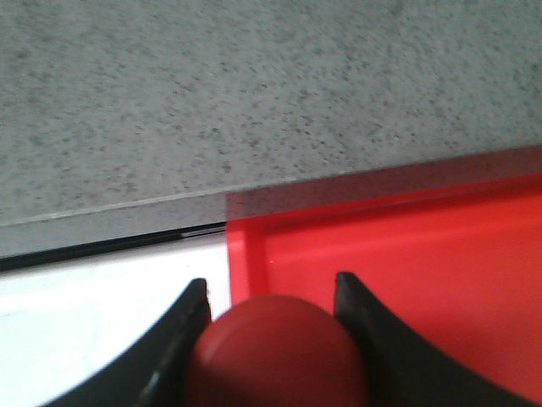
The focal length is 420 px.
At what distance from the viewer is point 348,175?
23.4 centimetres

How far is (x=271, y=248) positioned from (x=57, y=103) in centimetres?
17.9

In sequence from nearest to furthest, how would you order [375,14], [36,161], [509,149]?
[509,149] < [36,161] < [375,14]

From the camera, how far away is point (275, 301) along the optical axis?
0.296 feet

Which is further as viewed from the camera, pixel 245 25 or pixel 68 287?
pixel 68 287

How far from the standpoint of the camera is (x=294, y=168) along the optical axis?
239 millimetres

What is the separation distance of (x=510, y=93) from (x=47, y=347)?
0.347m

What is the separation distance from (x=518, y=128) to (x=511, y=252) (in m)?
0.102

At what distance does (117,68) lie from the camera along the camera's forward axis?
291 millimetres

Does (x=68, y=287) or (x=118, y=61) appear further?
(x=68, y=287)

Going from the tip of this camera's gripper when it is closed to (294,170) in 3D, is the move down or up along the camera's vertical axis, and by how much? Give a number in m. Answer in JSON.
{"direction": "up", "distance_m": 0.045}

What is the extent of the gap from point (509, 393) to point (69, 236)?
10.14 inches

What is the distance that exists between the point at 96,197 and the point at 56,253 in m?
0.119

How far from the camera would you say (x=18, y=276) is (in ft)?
1.086

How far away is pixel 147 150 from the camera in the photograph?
0.256 metres

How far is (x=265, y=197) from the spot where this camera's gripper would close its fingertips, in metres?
0.135

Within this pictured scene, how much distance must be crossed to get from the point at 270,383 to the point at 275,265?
22.8cm

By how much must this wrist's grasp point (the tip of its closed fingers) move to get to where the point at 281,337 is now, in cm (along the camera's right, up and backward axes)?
(0.0, 0.3, 3.3)

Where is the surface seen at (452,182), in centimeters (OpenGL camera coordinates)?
(11.2, 0.7, -25.6)

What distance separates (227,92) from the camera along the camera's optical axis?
0.886 ft

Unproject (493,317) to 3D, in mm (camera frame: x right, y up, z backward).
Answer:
(148, -81, -277)

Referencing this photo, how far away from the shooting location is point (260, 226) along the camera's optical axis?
305mm

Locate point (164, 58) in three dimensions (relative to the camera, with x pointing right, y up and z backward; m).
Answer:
(-0.072, 0.093, -0.290)

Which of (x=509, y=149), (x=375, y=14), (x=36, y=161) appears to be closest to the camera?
(x=509, y=149)

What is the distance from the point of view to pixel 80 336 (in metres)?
0.302

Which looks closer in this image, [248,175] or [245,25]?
[248,175]

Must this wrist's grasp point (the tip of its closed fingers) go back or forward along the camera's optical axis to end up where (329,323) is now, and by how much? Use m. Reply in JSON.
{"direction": "back", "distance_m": 0.029}
